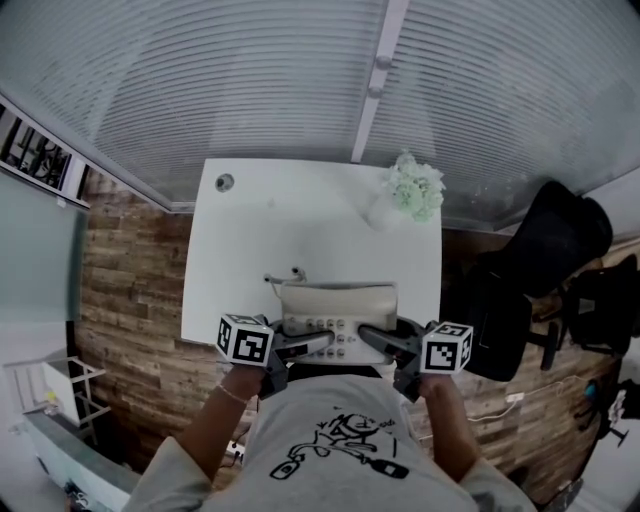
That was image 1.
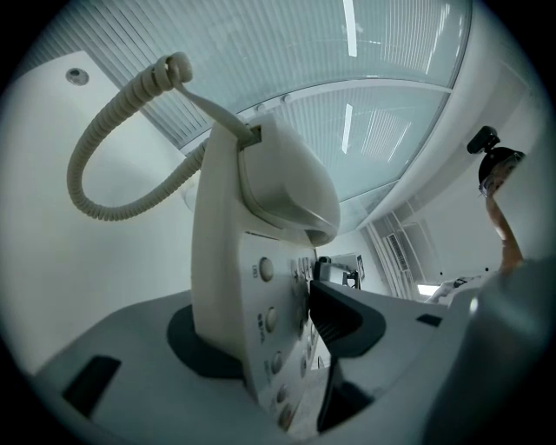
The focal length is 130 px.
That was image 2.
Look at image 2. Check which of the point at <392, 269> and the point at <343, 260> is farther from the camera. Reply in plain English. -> Checking the point at <392, 269> against the point at <343, 260>, the farther from the camera turns out to be the point at <392, 269>.
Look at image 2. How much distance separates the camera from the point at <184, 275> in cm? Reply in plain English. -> The distance between the lens and the point at <184, 275> is 25.8 centimetres.
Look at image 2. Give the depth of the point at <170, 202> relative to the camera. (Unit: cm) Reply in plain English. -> The camera's distance to the point at <170, 202> comes out to 28.4 centimetres.
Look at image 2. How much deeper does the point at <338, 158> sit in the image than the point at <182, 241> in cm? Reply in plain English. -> From the camera, the point at <338, 158> is more distant than the point at <182, 241> by 42.2 centimetres.
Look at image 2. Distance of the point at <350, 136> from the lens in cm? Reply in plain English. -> The distance from the camera to the point at <350, 136> is 57.7 centimetres.
